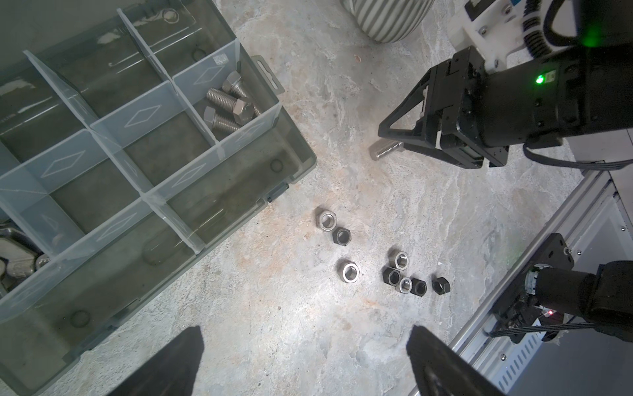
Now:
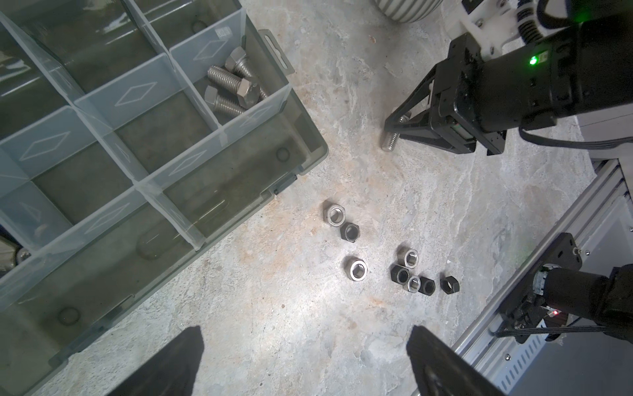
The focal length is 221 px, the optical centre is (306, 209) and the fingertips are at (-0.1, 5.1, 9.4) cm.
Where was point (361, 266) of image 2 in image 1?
[353, 268]
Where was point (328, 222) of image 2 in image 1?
[321, 227]
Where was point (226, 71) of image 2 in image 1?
[224, 93]
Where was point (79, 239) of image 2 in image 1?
[91, 246]
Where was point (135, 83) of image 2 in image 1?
[142, 107]
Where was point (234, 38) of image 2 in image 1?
[230, 63]
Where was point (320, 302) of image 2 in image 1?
[315, 304]
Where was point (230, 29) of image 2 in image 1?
[226, 56]
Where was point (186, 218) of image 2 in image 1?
[188, 226]
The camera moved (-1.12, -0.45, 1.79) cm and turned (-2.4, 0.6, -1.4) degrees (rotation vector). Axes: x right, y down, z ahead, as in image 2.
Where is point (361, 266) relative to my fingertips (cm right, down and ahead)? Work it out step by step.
Match in image 1: (353, 268)
Lens distortion: small
Corrected for the turn = (353, 268) rotated by (2.4, -0.6, 1.4) degrees = (349, 259)
Disparity in x = 349 − 361 = -12 px
Pixels from centre = 349 − 306 = 43 px
Depth = (focal length × move right − pixels from centre × move ahead) ÷ disparity = (221 × (-1.12) − 43 × 1.79) ÷ (-12) = (-247.52 − 76.97) ÷ (-12) = -324.49 ÷ (-12) = 27.0 cm
Right of the camera ≈ 6.8 cm
Down from the camera ≈ 6.5 cm
Offset = (right, down, depth) − fingertips = (6.8, 6.5, 27.0) − (-0.1, 5.1, 9.4) = (6.9, 1.4, 17.6) cm
Between the fingers? no
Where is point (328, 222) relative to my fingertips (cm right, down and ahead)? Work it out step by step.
Match in image 1: (321, 227)
Lens distortion: small
Corrected for the turn = (321, 227) rotated by (2.4, -0.6, 1.4) degrees = (318, 218)
Disparity in x = 318 − 328 = -10 px
Pixels from centre = 318 − 306 = 12 px
Depth = (focal length × move right − pixels from centre × move ahead) ÷ disparity = (221 × (-1.12) − 12 × 1.79) ÷ (-10) = (-247.52 − 21.48) ÷ (-10) = -269 ÷ (-10) = 26.9 cm
Right of the camera = (x − centre x) × depth ÷ focal length = (328 − 306) × 26.9 ÷ 221 = 2.7 cm
Down from the camera = (y − centre y) × depth ÷ focal length = (222 − 209) × 26.9 ÷ 221 = 1.6 cm
Offset = (right, down, depth) − fingertips = (2.7, 1.6, 26.9) − (-0.1, 5.1, 9.4) = (2.8, -3.5, 17.5) cm
Between the fingers? no
